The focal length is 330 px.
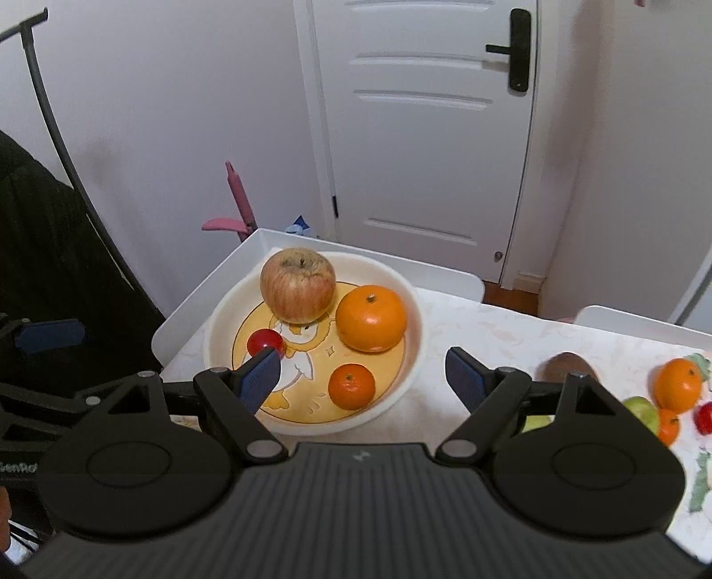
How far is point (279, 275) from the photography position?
0.284m

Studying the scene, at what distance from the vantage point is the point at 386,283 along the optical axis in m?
0.330

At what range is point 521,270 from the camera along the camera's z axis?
1.289 meters

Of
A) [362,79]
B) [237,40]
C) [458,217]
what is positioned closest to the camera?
[237,40]

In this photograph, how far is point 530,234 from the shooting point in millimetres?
1164

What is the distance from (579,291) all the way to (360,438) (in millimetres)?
807

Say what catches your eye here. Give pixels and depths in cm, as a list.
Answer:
- big streaked apple (297, 285): 28.0 cm
- brown kiwi (563, 361): 23.4 cm

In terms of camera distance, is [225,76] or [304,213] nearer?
[225,76]

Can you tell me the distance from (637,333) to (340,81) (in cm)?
117.6

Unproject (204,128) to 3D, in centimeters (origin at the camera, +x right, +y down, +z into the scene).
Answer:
(-42.2, -39.3, 77.3)

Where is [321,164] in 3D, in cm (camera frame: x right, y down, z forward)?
(-16.2, -45.8, 133.7)

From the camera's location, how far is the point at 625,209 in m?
0.510

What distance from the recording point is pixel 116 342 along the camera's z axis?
0.512m

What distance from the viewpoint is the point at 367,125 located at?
115.4 centimetres

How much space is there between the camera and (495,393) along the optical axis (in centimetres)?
7.9

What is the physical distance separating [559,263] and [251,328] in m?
1.128

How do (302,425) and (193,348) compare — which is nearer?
(302,425)

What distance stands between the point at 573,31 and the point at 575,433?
1.115m
